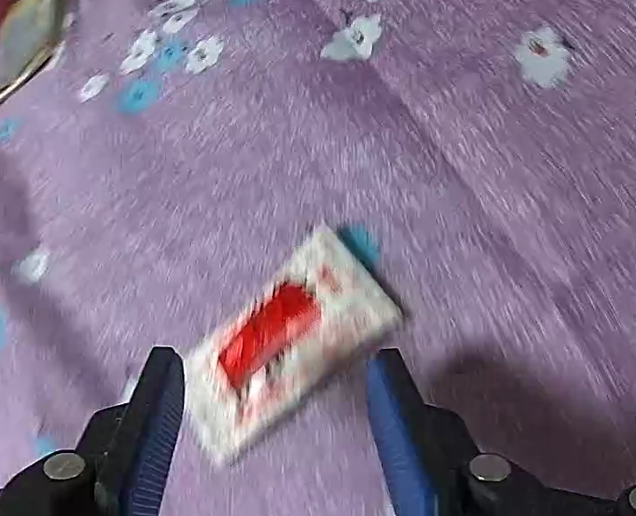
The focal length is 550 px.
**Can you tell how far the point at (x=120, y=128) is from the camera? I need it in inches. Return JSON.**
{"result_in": 9.6}

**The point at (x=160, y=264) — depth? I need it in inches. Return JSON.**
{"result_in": 7.9}

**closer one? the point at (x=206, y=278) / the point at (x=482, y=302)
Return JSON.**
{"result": "point at (x=482, y=302)"}

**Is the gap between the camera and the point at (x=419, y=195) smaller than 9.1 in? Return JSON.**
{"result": true}

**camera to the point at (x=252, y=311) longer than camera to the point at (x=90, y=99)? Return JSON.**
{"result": false}

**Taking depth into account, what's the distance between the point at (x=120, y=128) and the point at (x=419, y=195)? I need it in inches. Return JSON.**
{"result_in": 6.1}

